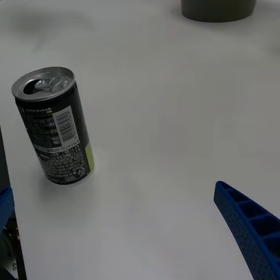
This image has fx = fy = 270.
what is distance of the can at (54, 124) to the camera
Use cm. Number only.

21.4

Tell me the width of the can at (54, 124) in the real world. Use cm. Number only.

5.0

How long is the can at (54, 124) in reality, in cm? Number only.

10.9

